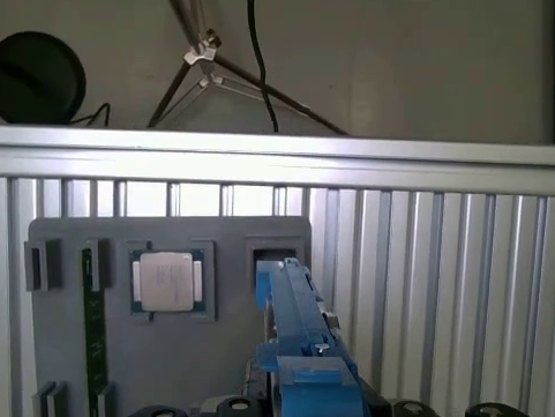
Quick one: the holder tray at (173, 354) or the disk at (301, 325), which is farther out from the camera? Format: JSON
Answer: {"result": "holder tray"}
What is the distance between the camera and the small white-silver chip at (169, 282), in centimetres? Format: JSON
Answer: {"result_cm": 31.9}
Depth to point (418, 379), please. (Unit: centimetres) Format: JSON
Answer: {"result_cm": 34.8}
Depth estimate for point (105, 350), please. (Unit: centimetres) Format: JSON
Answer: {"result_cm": 32.8}
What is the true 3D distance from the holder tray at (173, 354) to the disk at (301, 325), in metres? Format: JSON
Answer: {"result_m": 0.205}
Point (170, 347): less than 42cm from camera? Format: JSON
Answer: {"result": true}
